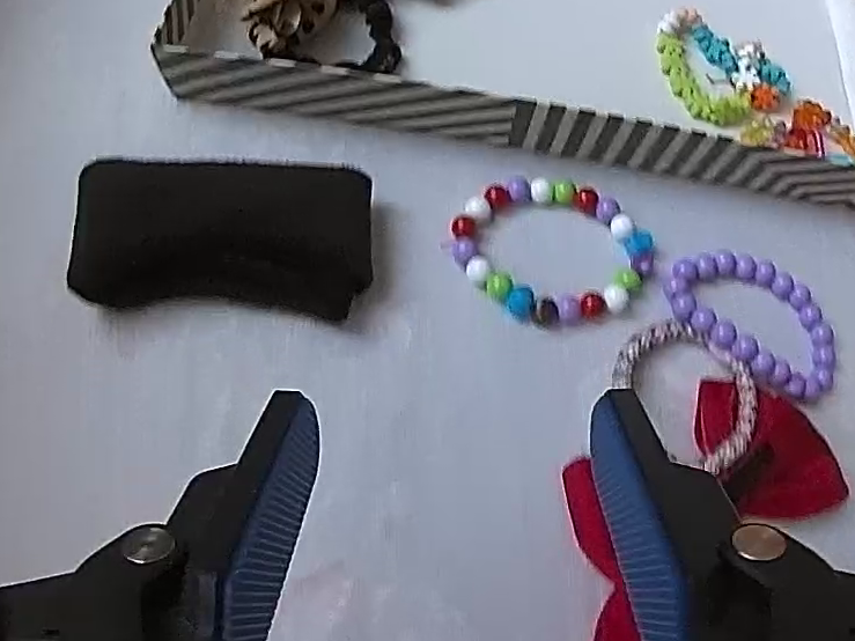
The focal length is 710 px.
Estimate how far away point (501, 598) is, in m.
0.207
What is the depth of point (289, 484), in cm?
9.9
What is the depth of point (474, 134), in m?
0.284
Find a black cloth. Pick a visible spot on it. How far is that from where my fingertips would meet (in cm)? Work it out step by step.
Where the fingertips would meet: at (453, 409), depth ≈ 13.1 cm
Black cloth: at (253, 234), depth ≈ 23.4 cm
Ahead = object depth − fingertip depth = 23.4 − 13.1 = 10.3 cm
Right of the fingertips ≈ -6.8 cm
Down from the fingertips ≈ -3.1 cm
Straight-line distance = √(ahead² + right² + down²) = √(10.3² + (-6.8)² + (-3.1)²) = 12.7 cm
